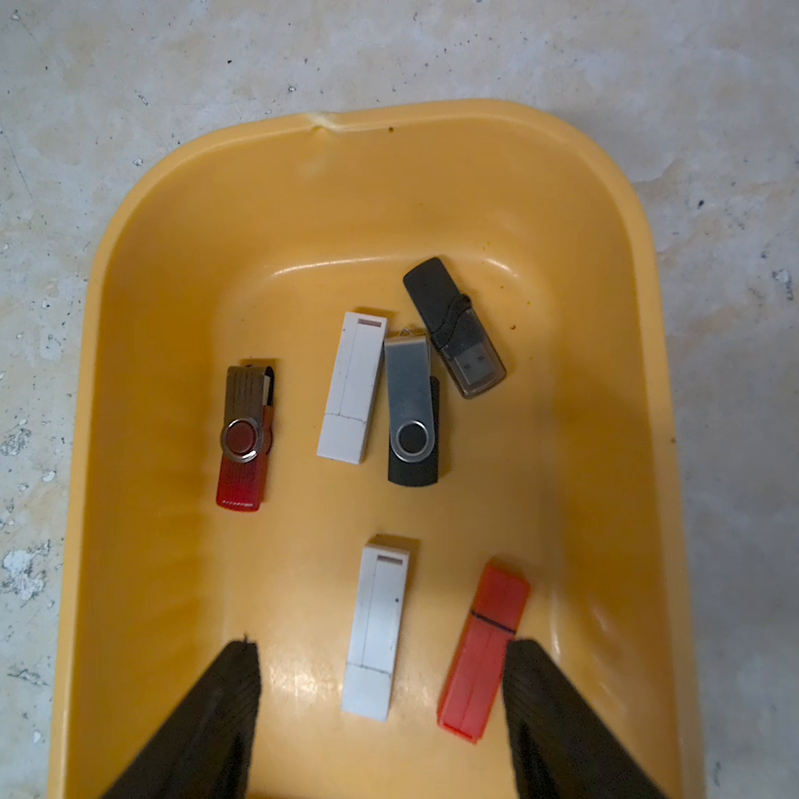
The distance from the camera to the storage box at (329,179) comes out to 15.8 centimeters.
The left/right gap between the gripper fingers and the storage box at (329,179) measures 1.5 centimeters left.
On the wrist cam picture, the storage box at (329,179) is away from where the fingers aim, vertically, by 8.2 centimeters up.
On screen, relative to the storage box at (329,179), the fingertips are lower.
